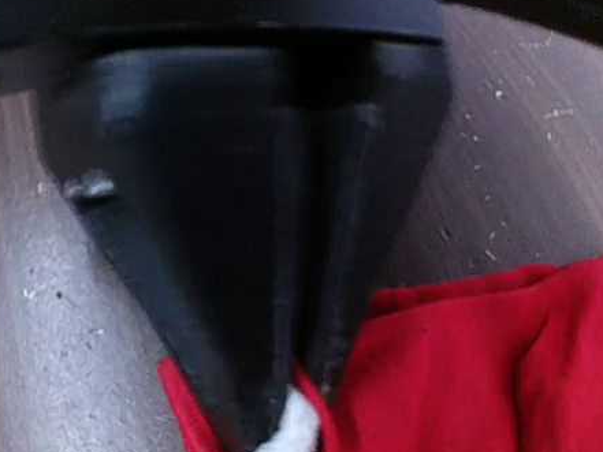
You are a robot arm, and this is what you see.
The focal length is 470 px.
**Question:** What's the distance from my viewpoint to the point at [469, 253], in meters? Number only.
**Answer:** 0.129

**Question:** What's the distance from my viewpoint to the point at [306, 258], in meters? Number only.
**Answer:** 0.074

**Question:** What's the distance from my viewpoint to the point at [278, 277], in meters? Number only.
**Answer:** 0.061

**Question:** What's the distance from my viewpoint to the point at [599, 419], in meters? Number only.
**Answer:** 0.099

